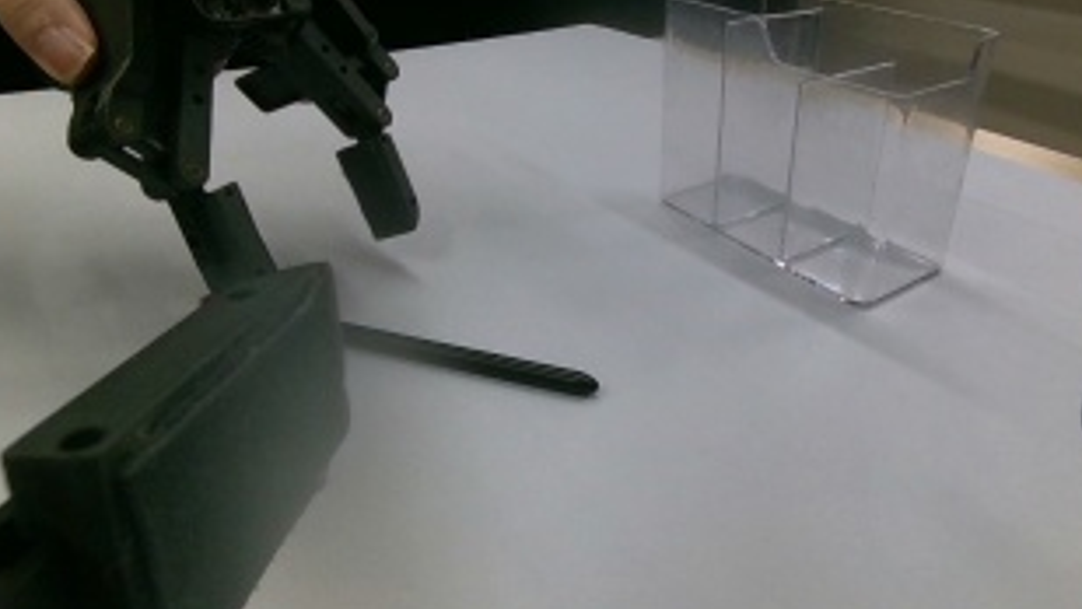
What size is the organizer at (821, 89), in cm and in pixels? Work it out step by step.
Actual size ≈ 13.1 cm
Edges: (662, 114), (961, 173)
Size in pixels = √((961 - 662)² + (173 - 114)²) = 305 px
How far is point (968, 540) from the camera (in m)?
0.193
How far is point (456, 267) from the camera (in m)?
0.314
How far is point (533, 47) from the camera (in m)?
0.646
